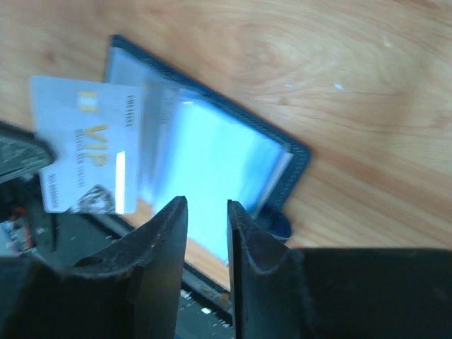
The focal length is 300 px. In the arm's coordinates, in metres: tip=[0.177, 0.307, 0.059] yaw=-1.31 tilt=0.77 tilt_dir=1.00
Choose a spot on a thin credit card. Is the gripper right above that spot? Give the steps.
Thin credit card: pixel (87, 111)
Spot straight below the gripper: (240, 182)
Error right in the image ≈ -0.067 m
Error up in the image ≈ 0.043 m
Image right, in the arm's axes = (cos(yaw), sin(yaw)) = (cos(-1.31), sin(-1.31)) = (0.258, -0.966)
Image up, in the arm's axes = (-sin(yaw), cos(yaw)) = (0.966, 0.258)
Move = error right × image right + error up × image up = -0.067 × (0.258, -0.966) + 0.043 × (0.966, 0.258) = (0.024, 0.076) m
Goal = tip + move = (0.177, 0.307) + (0.024, 0.076) = (0.201, 0.383) m
Distance to move = √(0.024² + 0.076²) = 0.080 m
Lined up (within 0.02 m)? 0.080 ≥ 0.02, so no
